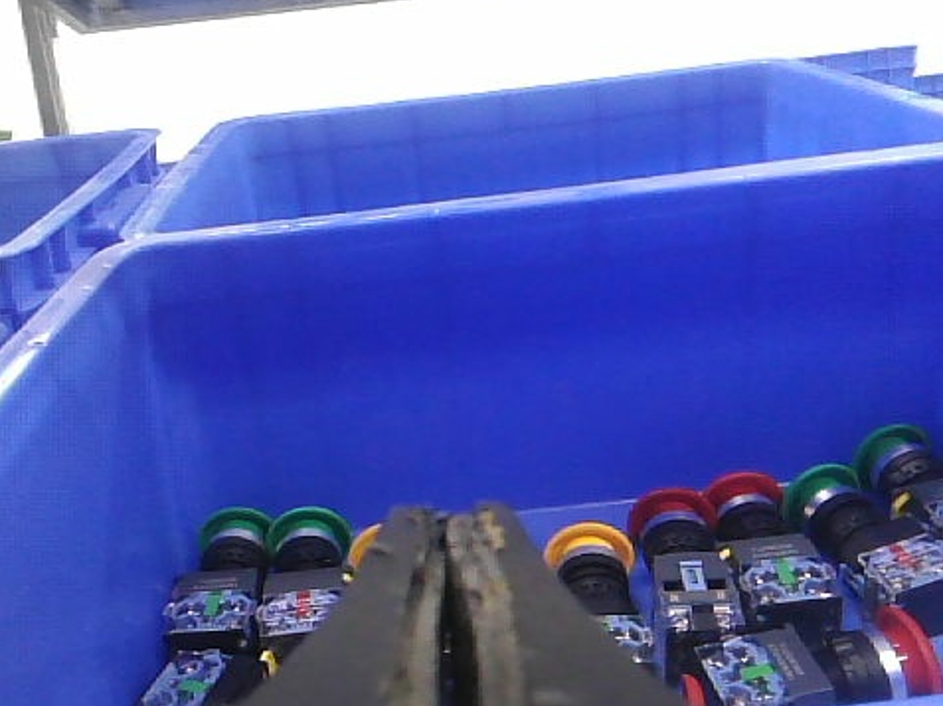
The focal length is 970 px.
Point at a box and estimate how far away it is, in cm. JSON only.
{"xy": [738, 115], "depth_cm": 73.4}
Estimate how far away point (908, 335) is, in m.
0.45
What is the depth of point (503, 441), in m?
0.46
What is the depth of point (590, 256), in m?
0.43
